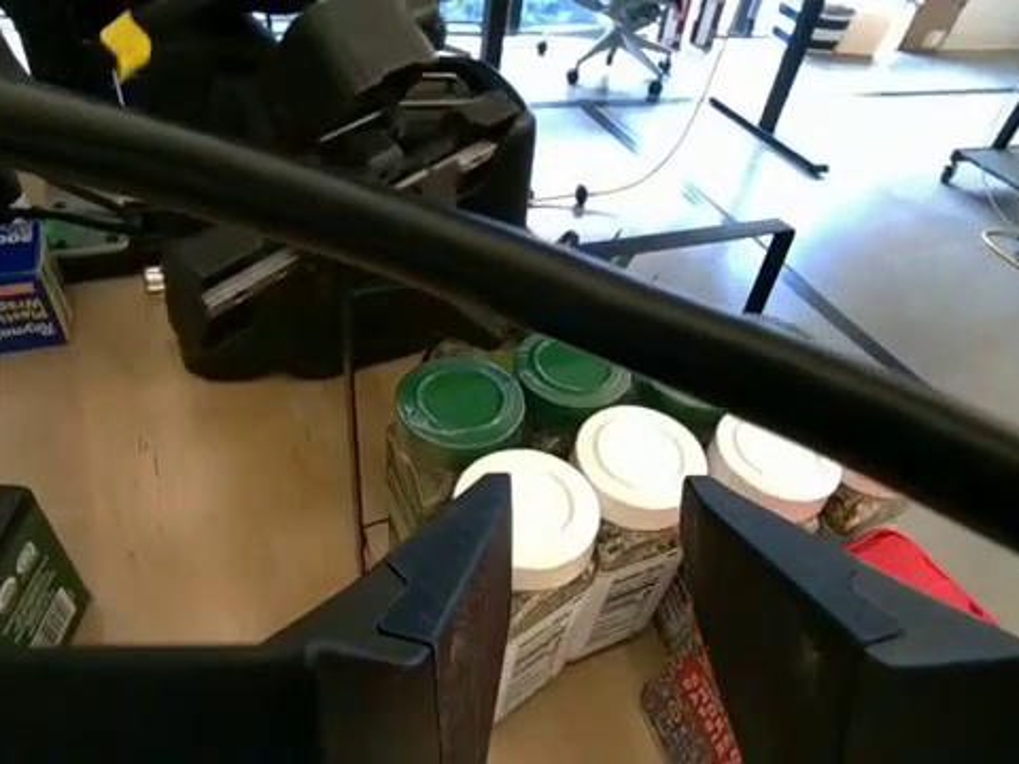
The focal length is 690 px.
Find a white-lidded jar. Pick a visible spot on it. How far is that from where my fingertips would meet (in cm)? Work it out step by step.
Where the fingertips would meet: pixel (603, 500), depth ≈ 10.9 cm
White-lidded jar: pixel (763, 465), depth ≈ 23.2 cm
Ahead = object depth - fingertip depth = 23.2 - 10.9 = 12.3 cm
Right of the fingertips ≈ 6.6 cm
Down from the fingertips ≈ 0.9 cm
Distance = sqrt(ahead^2 + right^2 + down^2) = sqrt(12.3^2 + 6.6^2 + 0.9^2) = 14.0 cm
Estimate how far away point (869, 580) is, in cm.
6.9
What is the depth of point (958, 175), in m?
3.081
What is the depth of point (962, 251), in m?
2.518
